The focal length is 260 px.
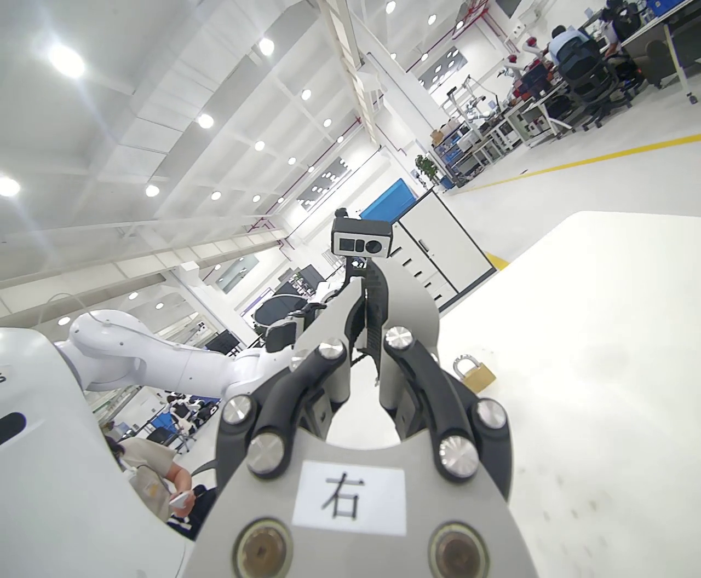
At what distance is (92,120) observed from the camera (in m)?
2.567

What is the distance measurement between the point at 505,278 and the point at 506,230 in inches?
100.71

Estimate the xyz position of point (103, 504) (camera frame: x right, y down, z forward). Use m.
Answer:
(-0.299, 0.274, 0.265)

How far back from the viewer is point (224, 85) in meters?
3.411

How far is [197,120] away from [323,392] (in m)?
4.659

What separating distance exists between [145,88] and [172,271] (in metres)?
3.379

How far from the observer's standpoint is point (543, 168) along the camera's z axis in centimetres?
336.5

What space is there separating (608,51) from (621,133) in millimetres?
1368

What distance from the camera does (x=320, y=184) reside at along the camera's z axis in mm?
6386

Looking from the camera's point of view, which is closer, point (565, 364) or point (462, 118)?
point (565, 364)

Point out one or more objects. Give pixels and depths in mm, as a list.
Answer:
- padlock [476,373]: 395 mm

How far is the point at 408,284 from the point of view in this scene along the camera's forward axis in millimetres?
103

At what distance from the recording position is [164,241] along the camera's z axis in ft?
16.436

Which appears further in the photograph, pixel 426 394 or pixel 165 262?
pixel 165 262

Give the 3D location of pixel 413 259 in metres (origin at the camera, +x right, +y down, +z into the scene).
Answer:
(0.589, -0.156, 2.520)

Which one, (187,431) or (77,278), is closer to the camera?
(77,278)

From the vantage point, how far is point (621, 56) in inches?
102.69

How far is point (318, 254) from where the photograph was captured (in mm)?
6022
